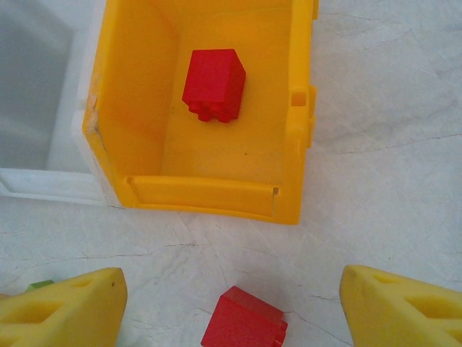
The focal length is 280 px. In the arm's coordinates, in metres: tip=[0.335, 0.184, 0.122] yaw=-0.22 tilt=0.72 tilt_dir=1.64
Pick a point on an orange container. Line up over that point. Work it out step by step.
Orange container: pixel (203, 195)
Spot straight below the gripper: (270, 258)
Gap right in the picture ≈ -0.034 m
Gap up in the picture ≈ 0.041 m
Picture right, in the arm's axes = (cos(yaw), sin(yaw)) = (cos(-0.22), sin(-0.22)) = (0.976, -0.218)
Picture up, in the arm's axes = (-sin(yaw), cos(yaw)) = (0.218, 0.976)
Move = gap right × picture right + gap up × picture up = -0.034 × (0.976, -0.218) + 0.041 × (0.218, 0.976) = (-0.024, 0.047) m
New position = tip + move = (0.335, 0.184) + (-0.024, 0.047) = (0.311, 0.231) m
Length of the move = √((-0.024)² + 0.047²) = 0.053 m
Lined up already (within 0.02 m)? 0.053 ≥ 0.02, so no
